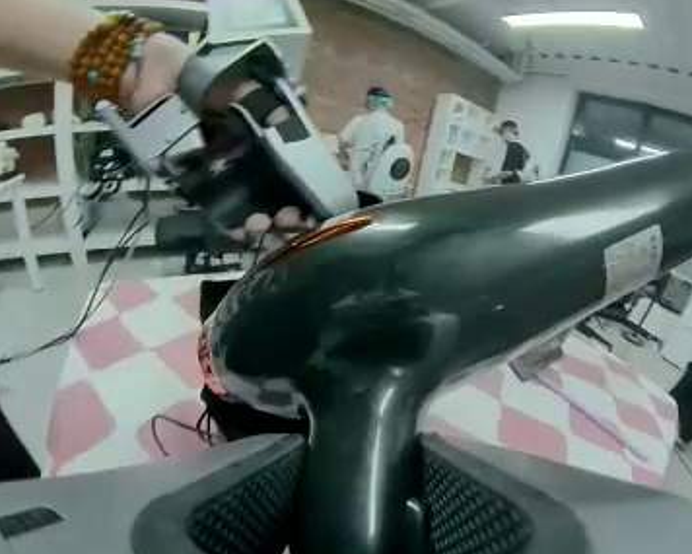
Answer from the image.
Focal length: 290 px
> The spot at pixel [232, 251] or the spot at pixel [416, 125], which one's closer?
The spot at pixel [232, 251]
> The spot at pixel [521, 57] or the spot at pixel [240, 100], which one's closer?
The spot at pixel [240, 100]
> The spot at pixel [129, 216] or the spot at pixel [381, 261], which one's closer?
The spot at pixel [381, 261]
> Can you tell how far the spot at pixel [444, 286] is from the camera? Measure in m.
0.10m
